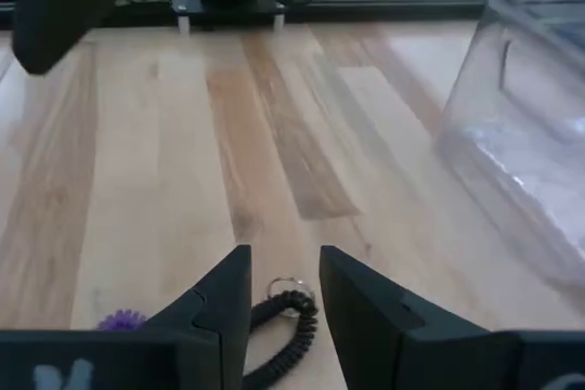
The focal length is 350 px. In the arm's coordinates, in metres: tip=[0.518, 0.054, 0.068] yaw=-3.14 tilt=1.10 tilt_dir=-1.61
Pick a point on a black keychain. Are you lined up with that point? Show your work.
Black keychain: at (278, 321)
Spot straight below the gripper: (262, 348)
Gap right in the image ≈ 0.008 m
Gap up in the image ≈ 0.014 m
Image right, in the arm's axes = (cos(yaw), sin(yaw)) = (cos(-3.14), sin(-3.14)) = (-1.000, -0.002)
Image up, in the arm's axes = (-sin(yaw), cos(yaw)) = (0.002, -1.000)
Move = gap right × image right + gap up × image up = 0.008 × (-1.000, -0.002) + 0.014 × (0.002, -1.000) = (-0.008, -0.014) m
Target = tip + move = (0.518, 0.054) + (-0.008, -0.014) = (0.510, 0.040) m
Distance to move = √((-0.008)² + (-0.014)²) = 0.016 m
Lined up (within 0.02 m)? 0.016 < 0.02, so yes
